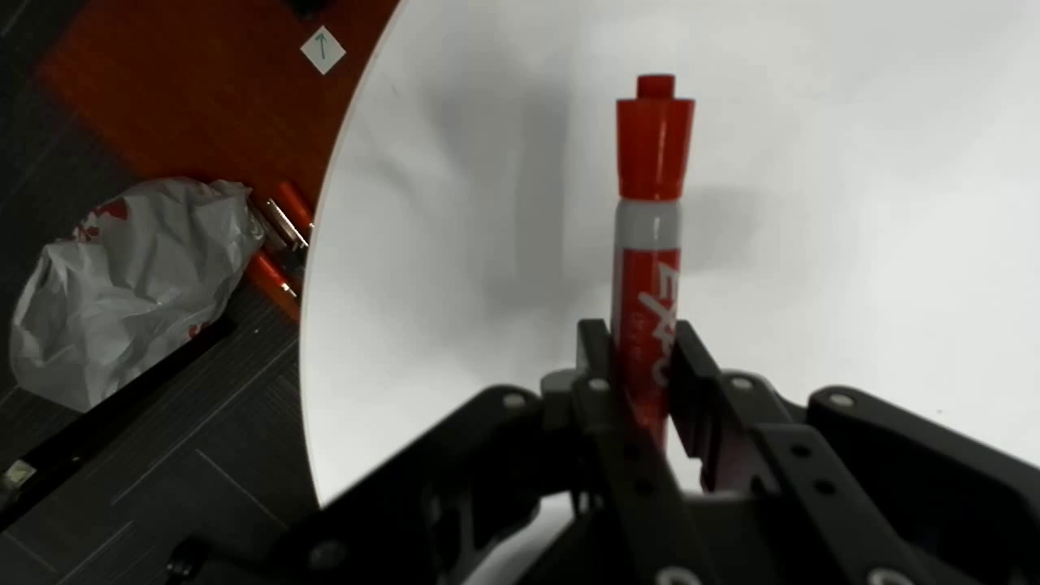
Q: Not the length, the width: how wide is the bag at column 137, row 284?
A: 9.4 inches
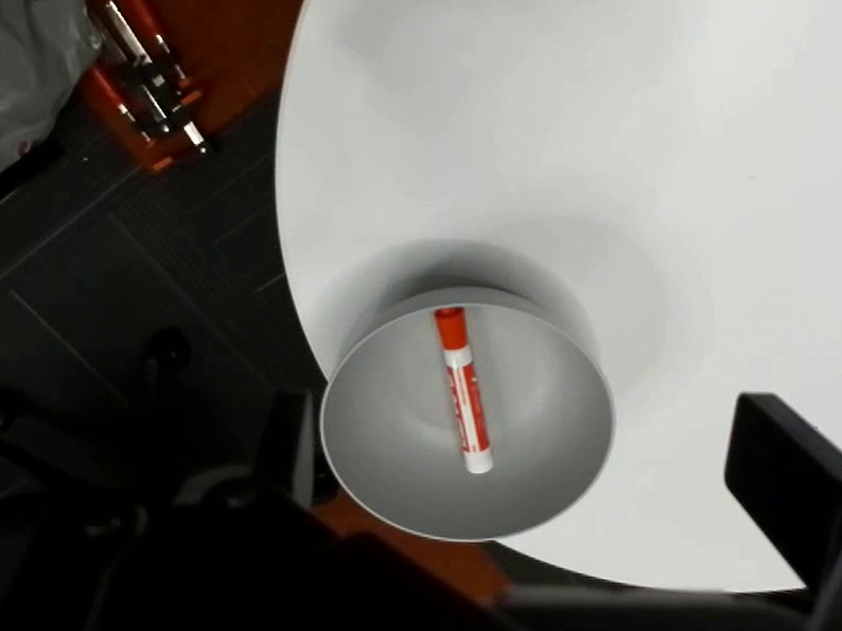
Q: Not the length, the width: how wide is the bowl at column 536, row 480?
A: 6.5 inches
